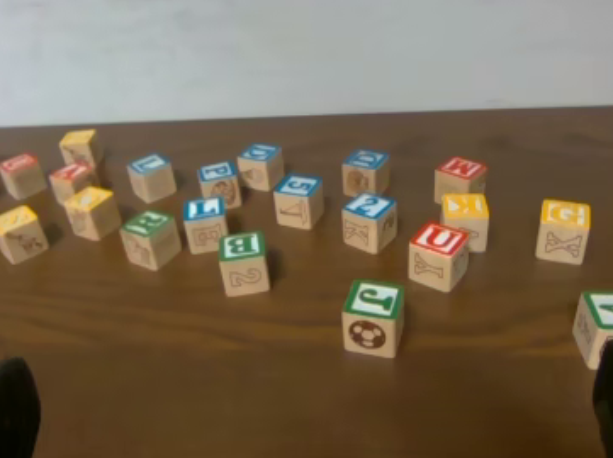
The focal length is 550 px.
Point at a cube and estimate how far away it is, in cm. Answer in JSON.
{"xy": [435, 255], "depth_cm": 34.9}
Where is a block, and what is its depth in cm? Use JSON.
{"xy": [612, 316], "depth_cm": 28.9}
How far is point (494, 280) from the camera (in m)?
0.366
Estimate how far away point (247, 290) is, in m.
0.373
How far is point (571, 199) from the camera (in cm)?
44.0
